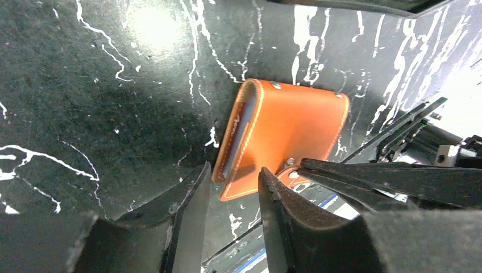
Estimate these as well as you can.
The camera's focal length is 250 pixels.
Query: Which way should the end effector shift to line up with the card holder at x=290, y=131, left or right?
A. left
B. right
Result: B. right
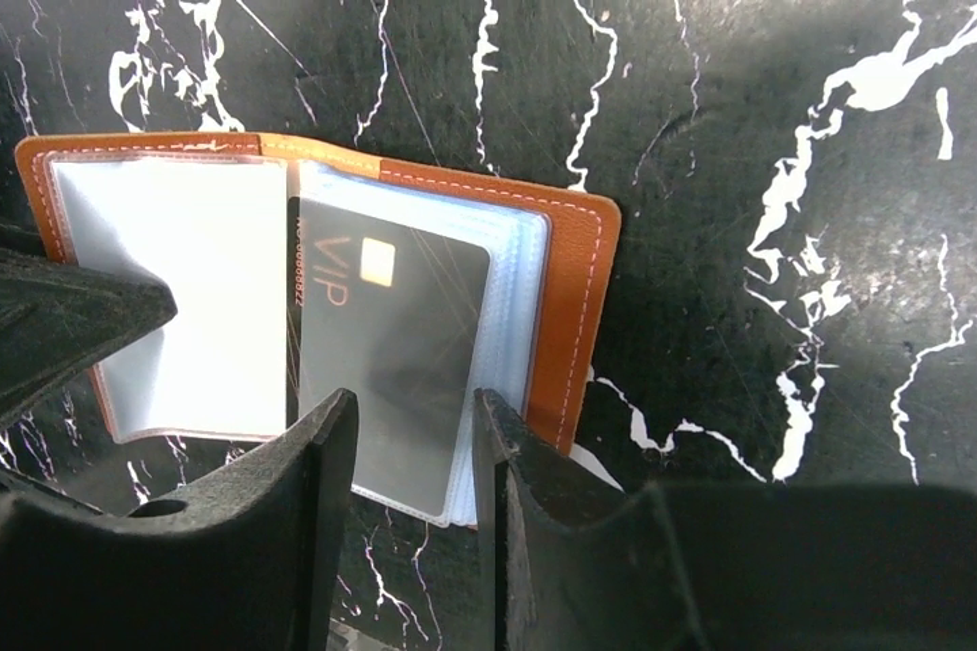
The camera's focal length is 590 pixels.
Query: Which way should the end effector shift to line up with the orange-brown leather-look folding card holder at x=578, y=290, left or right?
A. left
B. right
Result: B. right
